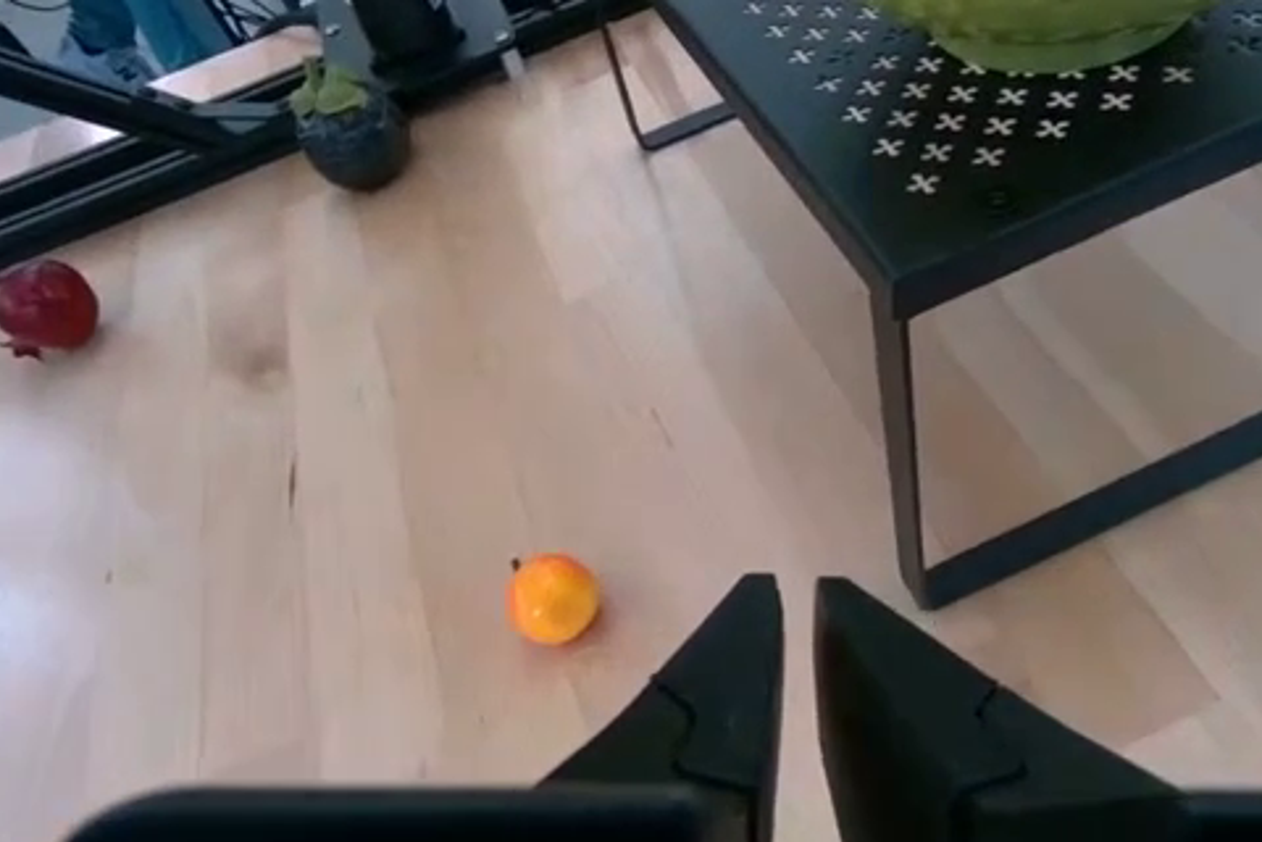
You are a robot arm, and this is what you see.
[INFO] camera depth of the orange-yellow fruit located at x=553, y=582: 29.7 centimetres
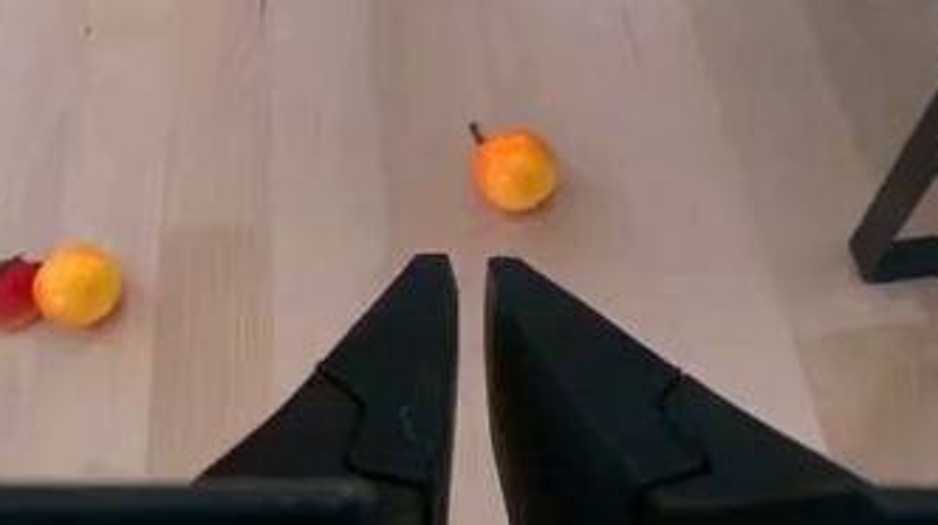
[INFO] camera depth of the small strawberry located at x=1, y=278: 35.8 centimetres
